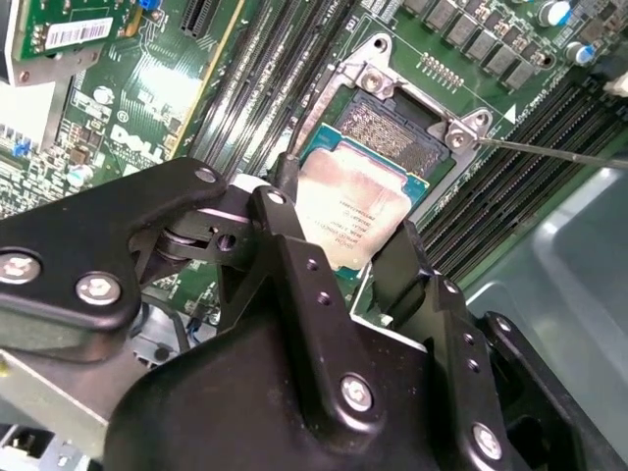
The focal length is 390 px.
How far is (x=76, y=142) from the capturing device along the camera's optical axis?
188 millimetres

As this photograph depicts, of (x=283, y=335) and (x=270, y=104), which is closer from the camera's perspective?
(x=283, y=335)

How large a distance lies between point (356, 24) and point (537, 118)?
89 mm

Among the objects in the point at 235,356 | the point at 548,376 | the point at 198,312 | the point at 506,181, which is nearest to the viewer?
the point at 235,356

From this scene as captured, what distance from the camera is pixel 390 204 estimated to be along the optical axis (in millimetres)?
142

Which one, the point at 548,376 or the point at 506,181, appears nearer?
the point at 548,376

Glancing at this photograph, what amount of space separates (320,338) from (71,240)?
0.149 feet

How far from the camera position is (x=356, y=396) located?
0.061 meters

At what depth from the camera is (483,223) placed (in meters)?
0.197

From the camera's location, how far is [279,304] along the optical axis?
0.263 ft

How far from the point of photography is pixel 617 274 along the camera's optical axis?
155mm

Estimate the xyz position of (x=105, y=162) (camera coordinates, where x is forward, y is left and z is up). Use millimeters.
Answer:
(193, 103, 36)

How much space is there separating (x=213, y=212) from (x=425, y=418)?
2.65 inches

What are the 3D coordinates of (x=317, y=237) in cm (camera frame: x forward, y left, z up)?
(14.8, -0.2, -0.2)

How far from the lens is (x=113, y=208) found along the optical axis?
0.253 ft

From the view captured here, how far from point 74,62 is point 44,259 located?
4.08 inches

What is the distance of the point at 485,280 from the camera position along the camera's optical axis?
21.4 centimetres

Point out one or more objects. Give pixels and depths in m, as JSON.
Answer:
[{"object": "socket lever", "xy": [549, 150], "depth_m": 0.134}, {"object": "open socket", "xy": [392, 132], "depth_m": 0.175}, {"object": "cpu", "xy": [346, 210], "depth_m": 0.142}]
